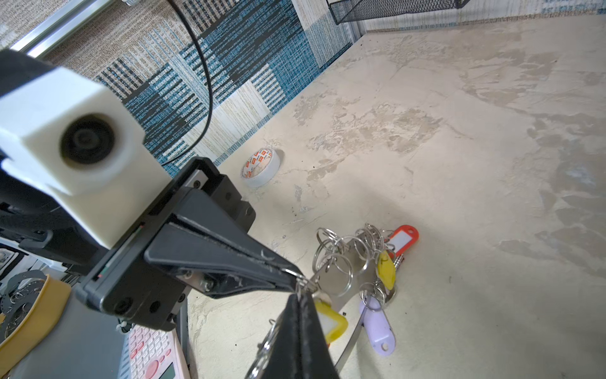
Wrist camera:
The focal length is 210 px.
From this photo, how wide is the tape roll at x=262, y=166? 89 mm
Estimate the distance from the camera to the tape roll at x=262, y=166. 445 mm
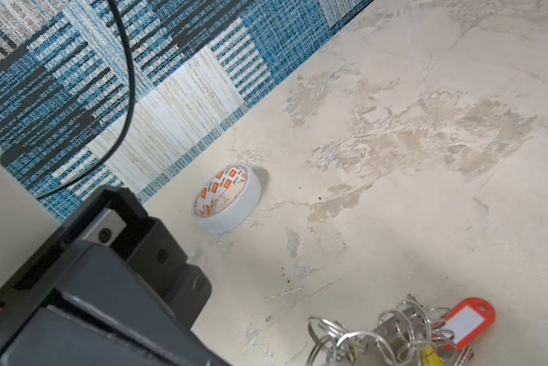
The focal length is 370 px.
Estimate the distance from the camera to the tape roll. 444 mm
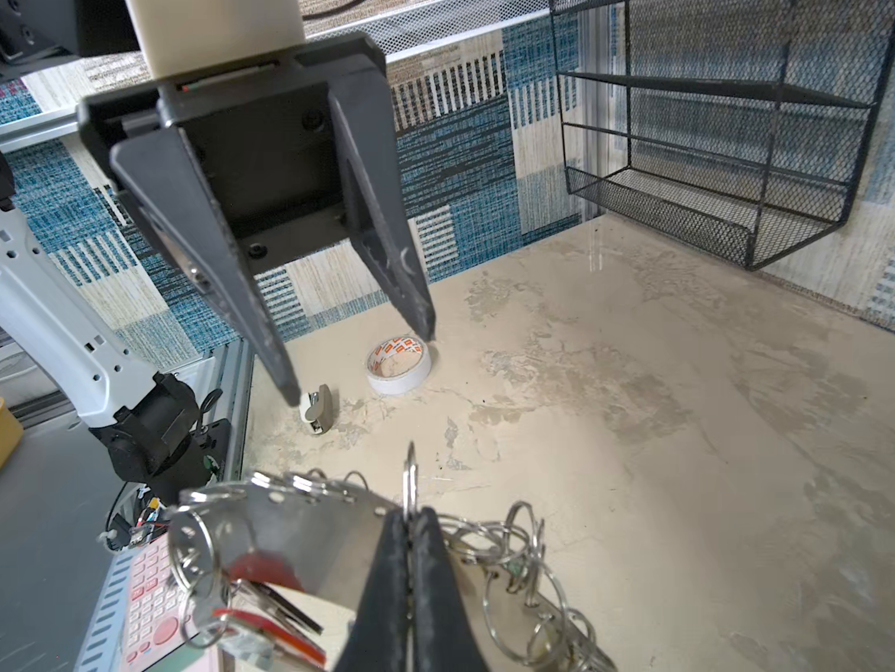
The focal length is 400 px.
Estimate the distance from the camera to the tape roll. 544 mm
